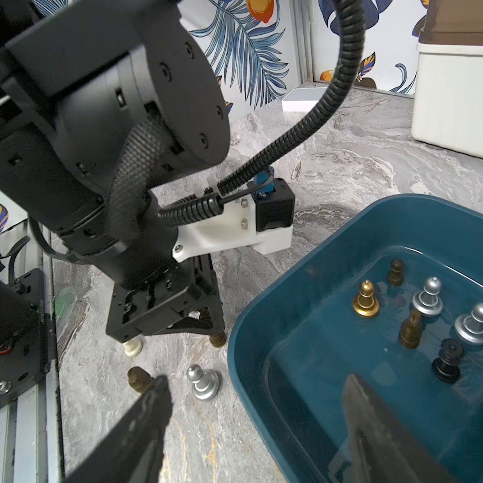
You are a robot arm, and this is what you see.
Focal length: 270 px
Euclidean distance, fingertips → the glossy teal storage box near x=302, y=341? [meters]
Estimated at 0.175 meters.
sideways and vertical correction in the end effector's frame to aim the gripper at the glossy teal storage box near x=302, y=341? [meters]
Move 0.039 meters right and 0.113 meters down.
